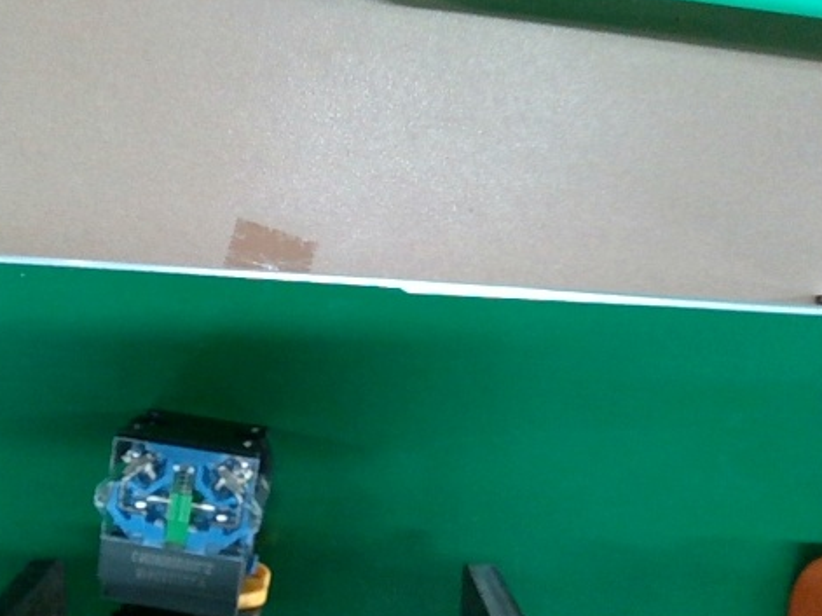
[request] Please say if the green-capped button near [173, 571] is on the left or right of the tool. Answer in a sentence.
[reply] To line up with the green-capped button near [173, 571], the gripper must shift left.
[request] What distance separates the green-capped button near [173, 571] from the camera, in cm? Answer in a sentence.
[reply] Judging by eye, the green-capped button near [173, 571] is 14.7 centimetres from the camera.
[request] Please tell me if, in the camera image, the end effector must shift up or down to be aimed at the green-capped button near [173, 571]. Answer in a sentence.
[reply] Per the wrist feed, pointing the jaws at the green-capped button near [173, 571] needs a move up.
